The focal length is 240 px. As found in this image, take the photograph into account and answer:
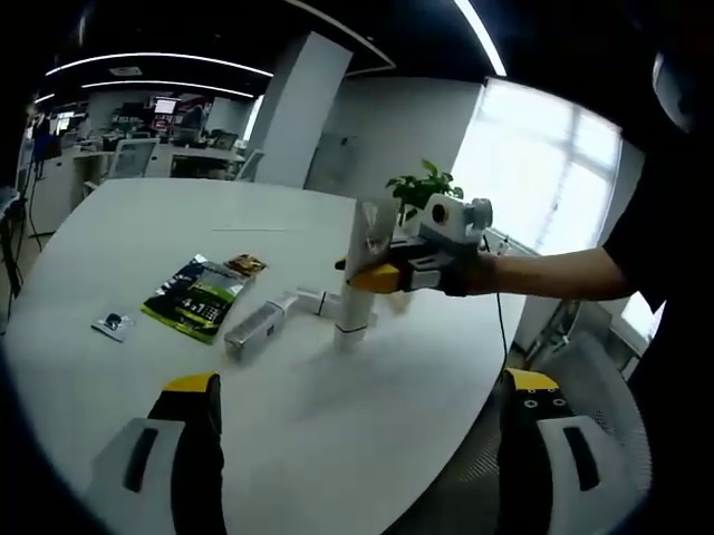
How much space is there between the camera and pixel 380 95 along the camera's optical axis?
2.80 metres

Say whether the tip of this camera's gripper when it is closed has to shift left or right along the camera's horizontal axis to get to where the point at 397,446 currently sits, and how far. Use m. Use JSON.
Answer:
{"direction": "right", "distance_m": 0.038}

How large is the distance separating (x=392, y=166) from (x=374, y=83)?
1.59m

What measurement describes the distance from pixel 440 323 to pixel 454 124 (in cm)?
270.5

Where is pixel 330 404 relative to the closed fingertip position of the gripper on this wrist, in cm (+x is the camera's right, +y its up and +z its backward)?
(-2.8, -8.7, -8.4)

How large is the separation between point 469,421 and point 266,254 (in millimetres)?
444

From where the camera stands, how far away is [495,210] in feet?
6.93

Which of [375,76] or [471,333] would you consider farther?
[375,76]

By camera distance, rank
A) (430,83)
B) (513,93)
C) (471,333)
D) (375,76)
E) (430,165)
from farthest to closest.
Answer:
(375,76), (430,83), (513,93), (430,165), (471,333)

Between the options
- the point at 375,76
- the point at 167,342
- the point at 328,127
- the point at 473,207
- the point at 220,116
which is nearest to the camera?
the point at 167,342

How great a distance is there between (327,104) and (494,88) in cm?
213.4

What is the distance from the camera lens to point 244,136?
16.395 ft

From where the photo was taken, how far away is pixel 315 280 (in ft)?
1.38

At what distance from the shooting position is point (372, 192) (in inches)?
120.43

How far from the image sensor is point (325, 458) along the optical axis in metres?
0.15

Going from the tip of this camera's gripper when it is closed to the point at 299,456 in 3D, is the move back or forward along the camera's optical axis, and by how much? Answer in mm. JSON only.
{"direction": "forward", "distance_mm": 21}

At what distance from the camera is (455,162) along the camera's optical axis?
230.7cm

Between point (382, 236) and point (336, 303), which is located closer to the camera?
point (382, 236)

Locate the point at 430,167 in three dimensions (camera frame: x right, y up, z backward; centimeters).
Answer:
(33.4, 48.7, -104.8)

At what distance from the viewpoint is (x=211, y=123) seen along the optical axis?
14.048ft

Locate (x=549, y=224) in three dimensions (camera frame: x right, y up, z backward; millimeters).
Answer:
(1844, 421, -1749)

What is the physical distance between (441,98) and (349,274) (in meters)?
3.10

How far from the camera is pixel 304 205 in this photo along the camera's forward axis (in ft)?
2.97

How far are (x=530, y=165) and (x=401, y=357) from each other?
2.51 metres

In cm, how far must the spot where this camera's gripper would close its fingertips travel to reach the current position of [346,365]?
15.6

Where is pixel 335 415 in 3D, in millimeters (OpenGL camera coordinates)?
(-26, -145, -198)

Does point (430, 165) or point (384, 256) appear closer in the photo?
point (384, 256)
